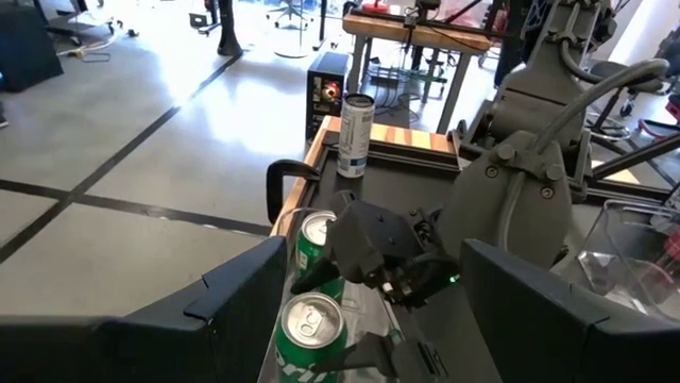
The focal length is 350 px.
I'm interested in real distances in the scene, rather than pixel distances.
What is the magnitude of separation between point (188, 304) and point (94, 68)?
3620 mm

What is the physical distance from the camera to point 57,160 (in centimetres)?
191.0

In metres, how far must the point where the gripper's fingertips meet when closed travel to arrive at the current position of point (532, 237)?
0.108

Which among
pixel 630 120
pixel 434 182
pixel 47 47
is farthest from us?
pixel 630 120

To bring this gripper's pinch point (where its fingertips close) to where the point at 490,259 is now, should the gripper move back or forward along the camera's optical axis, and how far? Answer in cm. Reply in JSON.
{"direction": "back", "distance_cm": 2.2}

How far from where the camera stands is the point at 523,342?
75mm

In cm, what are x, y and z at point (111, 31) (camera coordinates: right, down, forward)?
(-237.4, -166.4, 347.8)

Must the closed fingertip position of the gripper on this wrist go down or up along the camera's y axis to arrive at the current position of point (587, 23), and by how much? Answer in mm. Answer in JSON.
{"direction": "up", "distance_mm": 172}

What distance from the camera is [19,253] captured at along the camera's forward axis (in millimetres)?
1420

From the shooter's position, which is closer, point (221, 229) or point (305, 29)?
point (221, 229)

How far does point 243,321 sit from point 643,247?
78.0 centimetres

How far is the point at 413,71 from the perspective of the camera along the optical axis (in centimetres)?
287.5

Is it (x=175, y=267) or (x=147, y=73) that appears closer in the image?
(x=175, y=267)

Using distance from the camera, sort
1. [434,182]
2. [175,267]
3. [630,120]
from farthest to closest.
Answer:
[630,120], [175,267], [434,182]

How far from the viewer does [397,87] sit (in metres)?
2.833

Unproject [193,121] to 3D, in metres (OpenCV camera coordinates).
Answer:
(-1.038, -0.504, 2.381)

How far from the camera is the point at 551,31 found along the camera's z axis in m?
0.299

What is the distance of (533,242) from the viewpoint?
6.86 inches

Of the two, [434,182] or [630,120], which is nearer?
[434,182]

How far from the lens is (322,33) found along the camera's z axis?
3.751 meters

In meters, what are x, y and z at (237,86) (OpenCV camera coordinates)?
(-0.888, -0.902, 2.876)

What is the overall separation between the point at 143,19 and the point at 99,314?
12.680ft

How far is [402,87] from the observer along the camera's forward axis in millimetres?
2885

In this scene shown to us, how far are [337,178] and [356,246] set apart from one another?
45.6 centimetres

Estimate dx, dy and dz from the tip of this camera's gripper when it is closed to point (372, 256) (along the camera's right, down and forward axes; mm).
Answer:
(8, 20, 109)

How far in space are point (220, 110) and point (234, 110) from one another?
3.88 inches

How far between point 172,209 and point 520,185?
181.1 cm
